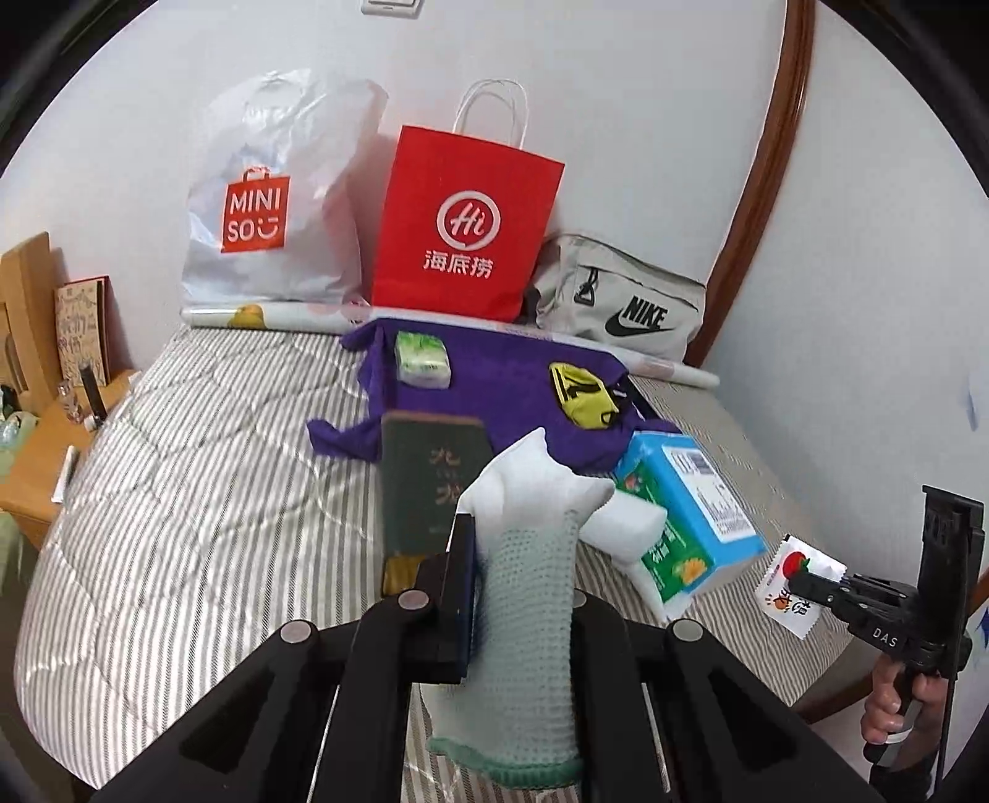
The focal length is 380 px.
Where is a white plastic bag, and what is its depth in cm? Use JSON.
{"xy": [272, 204], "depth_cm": 32.5}
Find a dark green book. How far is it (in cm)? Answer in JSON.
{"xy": [430, 488], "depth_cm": 22.2}
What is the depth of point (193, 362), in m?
0.331
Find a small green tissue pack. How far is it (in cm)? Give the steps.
Position in the image: (422, 359)
Opposite edges: (395, 357), (449, 364)
Span in pixels = √((449 - 395)² + (364 - 357)²) = 54 px
Real span ≈ 5.9 cm
Depth = focal length · real span / span in pixels = 380 · 5.9 / 54 = 41.5 cm
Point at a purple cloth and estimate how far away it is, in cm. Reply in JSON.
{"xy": [495, 383], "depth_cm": 44.4}
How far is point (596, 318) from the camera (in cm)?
55.9
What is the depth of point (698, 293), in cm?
60.8
